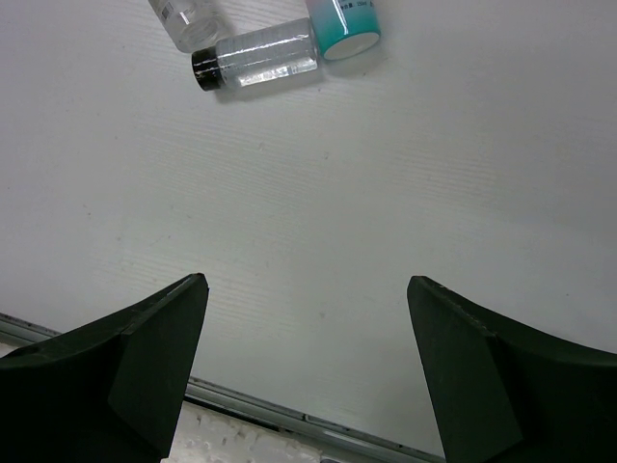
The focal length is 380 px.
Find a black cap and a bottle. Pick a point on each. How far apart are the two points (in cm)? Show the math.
Black cap: pixel (206, 69), depth ≈ 27.3 cm
Bottle: pixel (277, 52), depth ≈ 26.2 cm
Difference across the image ≈ 5.2 cm
Depth difference = 27.3 - 26.2 = 1.1 cm
Distance = √(difference across the image² + depth difference²) = √(5.2² + 1.1²) = 5.3 cm
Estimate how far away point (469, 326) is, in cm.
9.2
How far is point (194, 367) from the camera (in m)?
0.342
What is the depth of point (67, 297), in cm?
35.1
